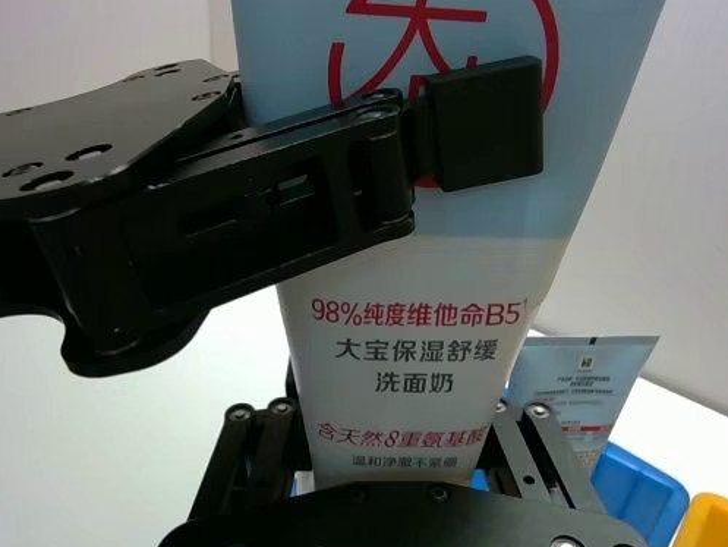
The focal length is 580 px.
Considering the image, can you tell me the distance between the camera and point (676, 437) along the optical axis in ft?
1.616

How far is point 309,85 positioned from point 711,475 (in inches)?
19.82

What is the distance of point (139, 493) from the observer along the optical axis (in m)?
0.386

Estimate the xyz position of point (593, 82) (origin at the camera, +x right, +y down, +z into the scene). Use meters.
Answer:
(0.033, -0.028, 0.085)

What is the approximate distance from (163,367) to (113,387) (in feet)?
0.148

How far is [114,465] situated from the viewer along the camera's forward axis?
1.326 ft

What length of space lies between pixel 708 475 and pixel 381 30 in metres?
0.502

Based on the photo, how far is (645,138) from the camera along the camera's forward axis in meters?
0.500

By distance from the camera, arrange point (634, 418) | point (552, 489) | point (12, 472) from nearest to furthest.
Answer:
point (552, 489) → point (12, 472) → point (634, 418)

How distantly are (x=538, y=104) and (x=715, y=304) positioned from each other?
1.674 feet

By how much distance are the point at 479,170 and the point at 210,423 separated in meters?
0.412

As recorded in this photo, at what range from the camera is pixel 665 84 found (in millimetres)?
476

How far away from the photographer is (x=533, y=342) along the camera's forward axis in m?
0.274

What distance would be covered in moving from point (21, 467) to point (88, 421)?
5.6cm

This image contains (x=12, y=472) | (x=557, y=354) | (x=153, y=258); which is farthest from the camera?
(x=12, y=472)

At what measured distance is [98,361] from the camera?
0.214 feet

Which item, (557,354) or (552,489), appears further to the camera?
(557,354)

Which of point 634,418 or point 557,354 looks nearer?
point 557,354

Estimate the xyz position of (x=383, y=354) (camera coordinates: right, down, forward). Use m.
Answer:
(0.004, 0.016, 0.113)

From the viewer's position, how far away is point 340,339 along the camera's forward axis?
0.111 m

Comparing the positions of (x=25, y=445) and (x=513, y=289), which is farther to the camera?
(x=25, y=445)

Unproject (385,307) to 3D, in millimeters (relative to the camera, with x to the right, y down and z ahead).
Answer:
(4, 6, 108)

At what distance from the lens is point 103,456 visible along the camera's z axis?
0.411 metres
